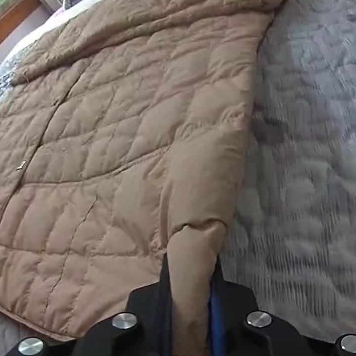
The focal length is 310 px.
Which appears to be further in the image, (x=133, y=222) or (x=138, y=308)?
(x=133, y=222)

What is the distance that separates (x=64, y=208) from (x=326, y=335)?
0.185 metres

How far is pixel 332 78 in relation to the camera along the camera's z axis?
201mm

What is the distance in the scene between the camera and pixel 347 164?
0.162 meters

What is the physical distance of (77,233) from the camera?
189mm

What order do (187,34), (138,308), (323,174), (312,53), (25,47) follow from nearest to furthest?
(138,308) < (323,174) < (312,53) < (187,34) < (25,47)

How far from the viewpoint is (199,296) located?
9.6cm

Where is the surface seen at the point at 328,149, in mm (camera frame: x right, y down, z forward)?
(94, -18, 174)

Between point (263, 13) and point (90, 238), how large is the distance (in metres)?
0.272

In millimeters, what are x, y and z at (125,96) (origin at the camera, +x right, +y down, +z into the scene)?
(-48, -74, 268)

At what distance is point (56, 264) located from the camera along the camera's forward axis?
17.8 centimetres

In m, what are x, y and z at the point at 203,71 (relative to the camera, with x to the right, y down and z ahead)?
(0.020, -0.086, 0.237)

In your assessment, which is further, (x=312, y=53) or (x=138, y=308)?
(x=312, y=53)

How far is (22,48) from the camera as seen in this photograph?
0.851 metres

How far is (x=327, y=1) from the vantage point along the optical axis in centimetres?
25.9

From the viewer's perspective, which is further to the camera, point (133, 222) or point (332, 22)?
point (332, 22)

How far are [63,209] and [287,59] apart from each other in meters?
0.216

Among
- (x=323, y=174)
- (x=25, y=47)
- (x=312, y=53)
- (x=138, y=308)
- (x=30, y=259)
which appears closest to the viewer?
(x=138, y=308)

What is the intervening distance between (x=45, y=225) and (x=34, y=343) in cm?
15.4

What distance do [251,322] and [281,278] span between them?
82 millimetres

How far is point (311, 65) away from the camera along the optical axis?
0.218 meters

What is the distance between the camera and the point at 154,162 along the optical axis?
195 mm

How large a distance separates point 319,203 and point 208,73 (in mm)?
133
